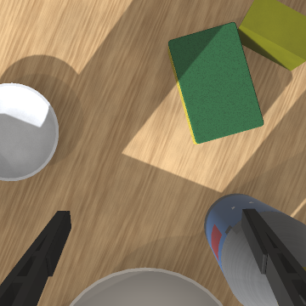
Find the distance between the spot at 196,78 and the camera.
Estimated at 35.5cm.

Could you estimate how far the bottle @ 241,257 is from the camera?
Depth: 24.0cm.

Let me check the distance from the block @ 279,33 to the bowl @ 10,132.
I get 29.0cm.

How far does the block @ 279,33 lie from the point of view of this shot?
34.5cm, roughly.

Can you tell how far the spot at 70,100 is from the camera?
Its depth is about 39.6cm.

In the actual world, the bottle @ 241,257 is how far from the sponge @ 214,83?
Roughly 17.7cm.

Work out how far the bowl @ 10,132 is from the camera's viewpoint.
About 39.4cm from the camera.

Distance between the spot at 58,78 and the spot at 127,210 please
I get 16.0cm.

